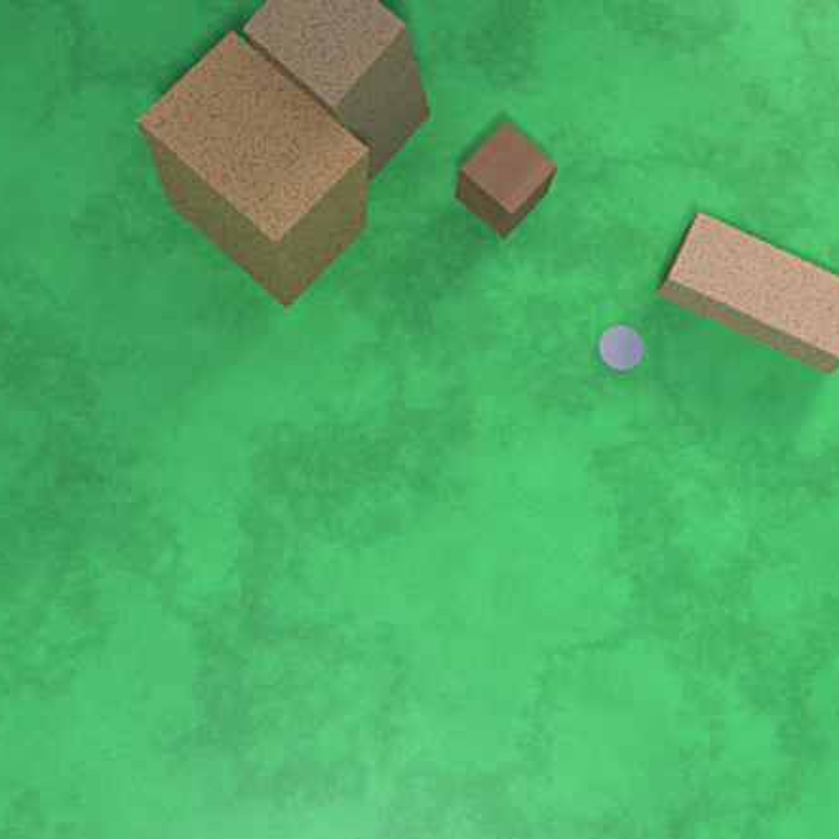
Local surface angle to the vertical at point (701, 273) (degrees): 90
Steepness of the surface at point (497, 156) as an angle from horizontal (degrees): 0
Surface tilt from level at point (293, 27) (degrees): 12
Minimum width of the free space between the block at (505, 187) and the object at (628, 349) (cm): 7
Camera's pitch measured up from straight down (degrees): 13
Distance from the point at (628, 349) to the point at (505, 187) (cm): 11
